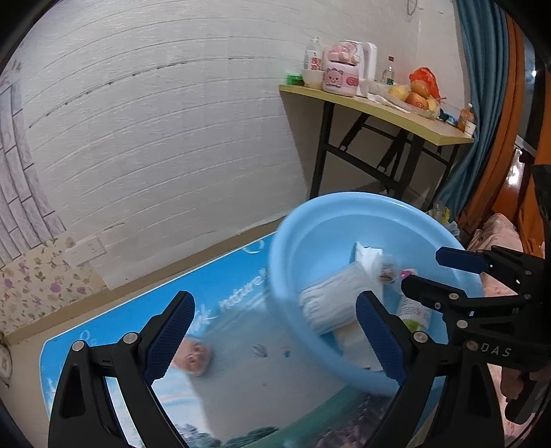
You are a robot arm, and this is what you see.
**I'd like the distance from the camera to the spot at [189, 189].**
723mm.

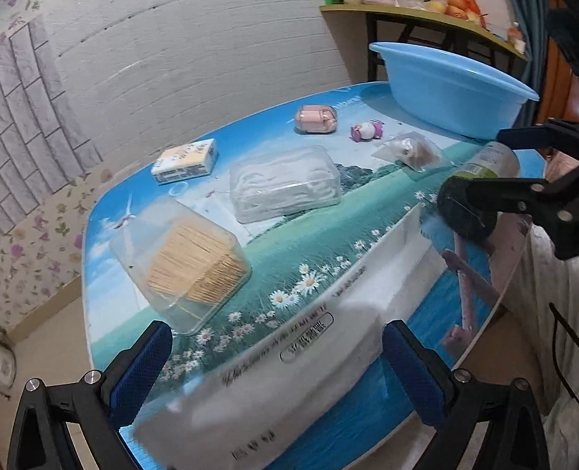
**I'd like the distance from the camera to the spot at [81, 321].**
734mm.

